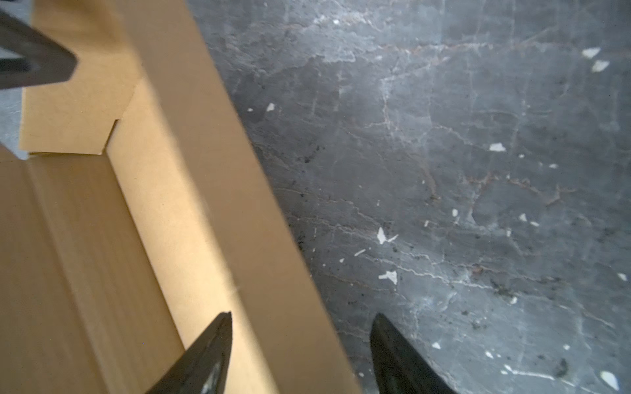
Q: How far forward must the end effector still travel before its fingertips draw even with the box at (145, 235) in inches?
A: 3.8 inches
Q: How far do the fingertips need to slide left or right to match up with the box in inches?
A: Left by 5.2 inches
